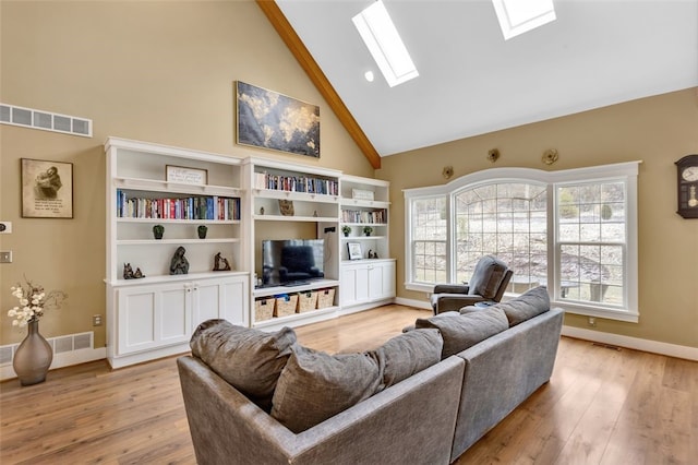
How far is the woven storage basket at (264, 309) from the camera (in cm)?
434.0
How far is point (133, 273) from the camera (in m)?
3.57
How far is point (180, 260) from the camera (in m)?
3.91
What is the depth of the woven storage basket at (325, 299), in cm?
497.1
